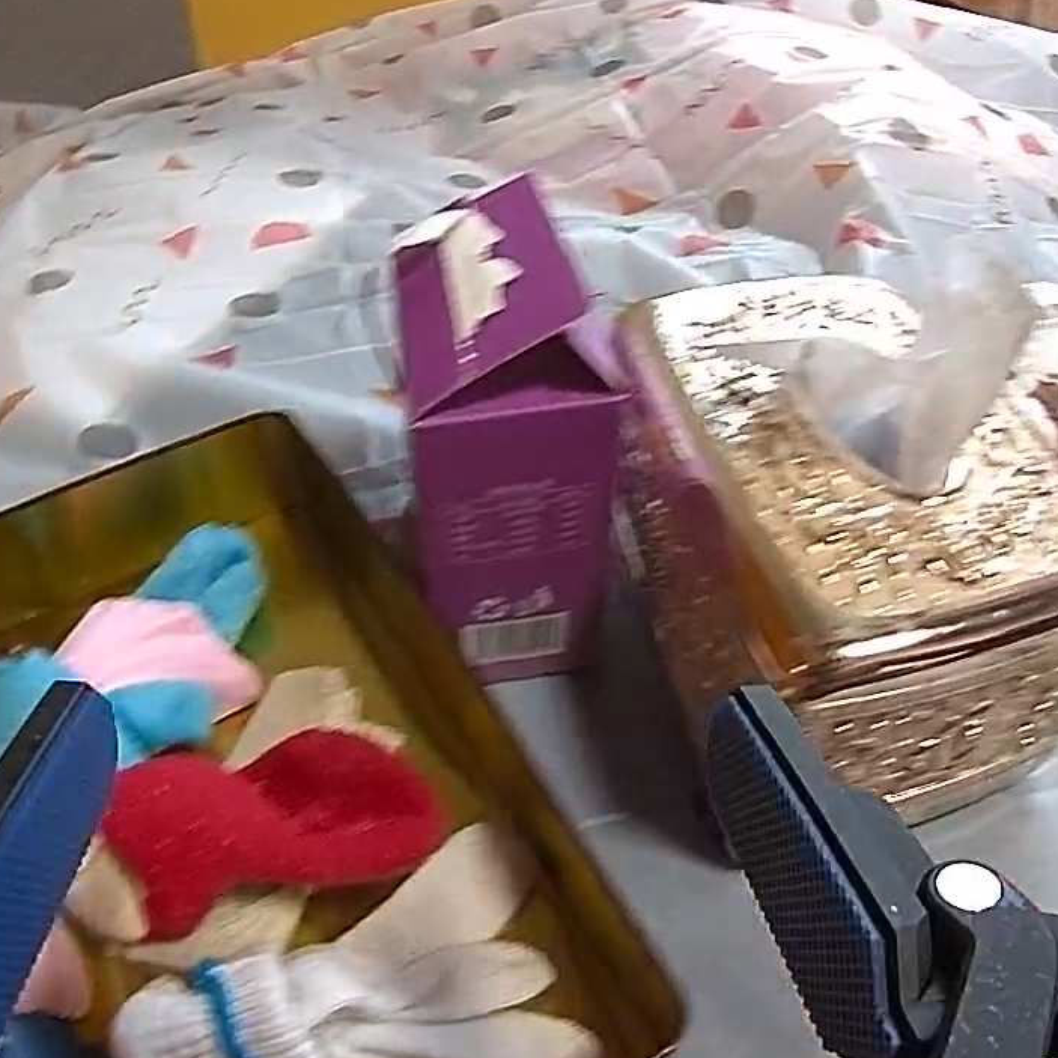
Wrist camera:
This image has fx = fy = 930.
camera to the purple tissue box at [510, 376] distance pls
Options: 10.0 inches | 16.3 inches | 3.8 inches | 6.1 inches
10.0 inches
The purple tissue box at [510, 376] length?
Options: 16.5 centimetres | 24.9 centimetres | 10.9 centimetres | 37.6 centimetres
16.5 centimetres
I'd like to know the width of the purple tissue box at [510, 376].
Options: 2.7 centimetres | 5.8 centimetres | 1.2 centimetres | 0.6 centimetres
5.8 centimetres
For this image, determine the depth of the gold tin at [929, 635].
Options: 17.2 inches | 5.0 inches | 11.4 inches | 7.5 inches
7.5 inches
